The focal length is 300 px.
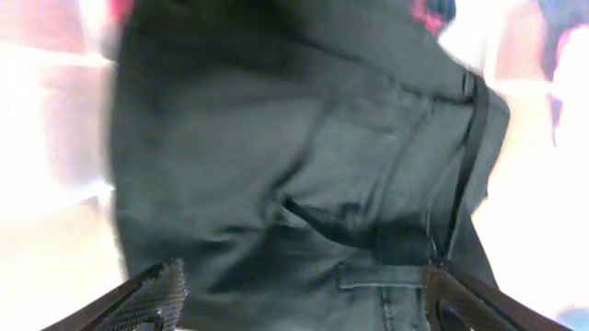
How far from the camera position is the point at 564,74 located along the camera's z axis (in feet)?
0.99

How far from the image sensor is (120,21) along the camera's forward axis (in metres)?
0.23

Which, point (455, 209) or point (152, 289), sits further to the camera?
point (455, 209)

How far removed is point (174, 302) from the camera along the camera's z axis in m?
0.09

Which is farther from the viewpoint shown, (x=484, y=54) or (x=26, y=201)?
(x=484, y=54)

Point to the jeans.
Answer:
(304, 157)

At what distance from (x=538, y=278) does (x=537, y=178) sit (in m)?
0.12

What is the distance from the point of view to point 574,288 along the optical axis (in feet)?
1.18

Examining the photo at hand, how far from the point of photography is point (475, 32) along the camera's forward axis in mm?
278

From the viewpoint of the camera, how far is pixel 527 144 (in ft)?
1.02

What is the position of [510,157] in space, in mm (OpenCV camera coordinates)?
(225, -9, 311)

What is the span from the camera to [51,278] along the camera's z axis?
0.871 feet

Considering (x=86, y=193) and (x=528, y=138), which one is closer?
(x=86, y=193)

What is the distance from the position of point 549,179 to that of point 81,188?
0.47 metres

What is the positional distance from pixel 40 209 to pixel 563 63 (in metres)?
0.51

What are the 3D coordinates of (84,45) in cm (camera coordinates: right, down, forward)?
(-16.7, -9.5, 23.3)

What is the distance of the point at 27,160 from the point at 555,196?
0.52 m

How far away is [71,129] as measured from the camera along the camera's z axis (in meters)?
0.24
